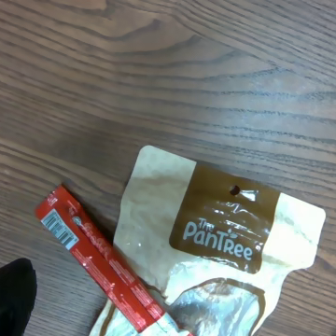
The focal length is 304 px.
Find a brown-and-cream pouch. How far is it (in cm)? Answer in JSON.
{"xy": [228, 232], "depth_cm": 22.1}
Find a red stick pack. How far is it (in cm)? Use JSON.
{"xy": [101, 257], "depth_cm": 22.6}
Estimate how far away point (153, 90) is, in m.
0.225
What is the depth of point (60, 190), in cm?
23.3
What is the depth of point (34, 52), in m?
0.219
